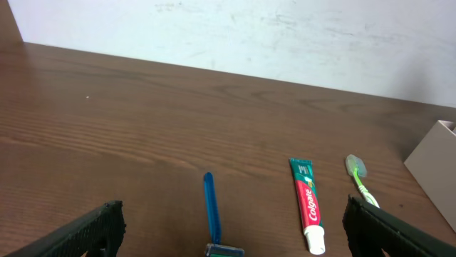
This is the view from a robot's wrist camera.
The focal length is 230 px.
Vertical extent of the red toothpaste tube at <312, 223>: 16 mm.
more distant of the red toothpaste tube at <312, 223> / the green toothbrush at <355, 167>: The green toothbrush.
